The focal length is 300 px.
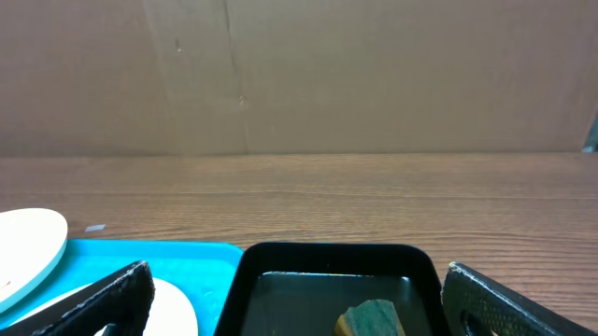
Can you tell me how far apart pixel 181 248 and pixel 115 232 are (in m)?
0.130

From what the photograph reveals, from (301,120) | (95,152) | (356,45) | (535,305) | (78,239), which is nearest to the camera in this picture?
(535,305)

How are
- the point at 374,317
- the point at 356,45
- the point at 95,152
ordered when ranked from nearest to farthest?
the point at 374,317 → the point at 356,45 → the point at 95,152

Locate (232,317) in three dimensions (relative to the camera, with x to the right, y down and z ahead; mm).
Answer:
(-55, 131, 261)

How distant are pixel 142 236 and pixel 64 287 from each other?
0.099m

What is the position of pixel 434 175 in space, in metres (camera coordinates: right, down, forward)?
(0.237, 0.016, 0.520)

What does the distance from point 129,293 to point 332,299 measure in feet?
0.821

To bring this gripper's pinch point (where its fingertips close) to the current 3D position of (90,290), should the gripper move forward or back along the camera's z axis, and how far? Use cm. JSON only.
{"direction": "back", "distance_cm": 2.3}

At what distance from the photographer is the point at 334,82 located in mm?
561

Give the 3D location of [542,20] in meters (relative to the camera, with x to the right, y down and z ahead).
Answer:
(0.395, -0.236, 0.482)

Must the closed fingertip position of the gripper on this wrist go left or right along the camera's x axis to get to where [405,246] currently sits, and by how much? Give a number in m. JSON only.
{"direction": "right", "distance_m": 0.110}

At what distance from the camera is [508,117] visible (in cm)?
55.8

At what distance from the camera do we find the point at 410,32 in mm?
510

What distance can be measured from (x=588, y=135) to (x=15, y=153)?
123.3cm

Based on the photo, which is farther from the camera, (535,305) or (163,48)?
(163,48)

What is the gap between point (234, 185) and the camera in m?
0.531

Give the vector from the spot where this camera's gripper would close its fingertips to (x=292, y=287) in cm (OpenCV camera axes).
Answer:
(-0.3, 9.0, 21.9)

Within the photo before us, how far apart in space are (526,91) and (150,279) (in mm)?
655

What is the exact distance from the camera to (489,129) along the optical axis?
57.3 cm

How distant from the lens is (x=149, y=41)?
557 millimetres

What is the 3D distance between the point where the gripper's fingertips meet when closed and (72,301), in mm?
57

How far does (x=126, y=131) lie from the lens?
0.657 meters

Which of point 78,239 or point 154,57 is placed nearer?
point 78,239

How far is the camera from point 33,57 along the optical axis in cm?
60.1

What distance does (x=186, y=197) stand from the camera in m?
0.503

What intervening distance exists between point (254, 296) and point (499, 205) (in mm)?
362
